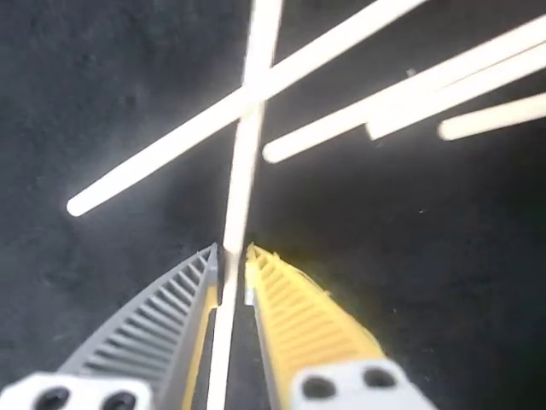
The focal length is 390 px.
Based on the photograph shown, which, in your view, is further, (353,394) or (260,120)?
(260,120)

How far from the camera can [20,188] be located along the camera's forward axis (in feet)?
0.40

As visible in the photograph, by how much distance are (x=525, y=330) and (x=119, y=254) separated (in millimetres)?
133

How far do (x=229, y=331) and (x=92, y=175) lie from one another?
0.221 feet

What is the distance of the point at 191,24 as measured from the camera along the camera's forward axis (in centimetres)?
10.3

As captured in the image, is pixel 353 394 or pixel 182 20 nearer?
pixel 353 394

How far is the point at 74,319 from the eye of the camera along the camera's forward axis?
0.445 ft

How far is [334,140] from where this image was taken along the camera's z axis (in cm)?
11.0

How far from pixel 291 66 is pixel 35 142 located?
7.9 centimetres

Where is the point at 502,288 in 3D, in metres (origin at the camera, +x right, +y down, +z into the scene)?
(0.074, 0.027, 0.120)

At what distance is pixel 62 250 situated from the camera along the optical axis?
0.13m

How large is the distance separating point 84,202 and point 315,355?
3.29 inches

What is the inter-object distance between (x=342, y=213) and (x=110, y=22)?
0.274ft

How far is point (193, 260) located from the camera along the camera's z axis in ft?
0.38

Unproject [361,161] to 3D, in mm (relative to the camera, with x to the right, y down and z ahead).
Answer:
(28, -11, 111)

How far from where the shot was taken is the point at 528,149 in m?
0.11

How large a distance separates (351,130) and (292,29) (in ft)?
0.10

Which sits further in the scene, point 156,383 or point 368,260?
point 368,260

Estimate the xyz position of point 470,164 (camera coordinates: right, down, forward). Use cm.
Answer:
(5.8, -1.0, 10.9)

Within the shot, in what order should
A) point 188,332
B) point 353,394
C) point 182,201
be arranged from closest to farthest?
point 353,394 < point 188,332 < point 182,201

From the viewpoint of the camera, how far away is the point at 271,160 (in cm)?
11.3

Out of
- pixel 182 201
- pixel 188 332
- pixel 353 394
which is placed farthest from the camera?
pixel 182 201

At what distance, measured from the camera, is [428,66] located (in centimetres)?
10.2
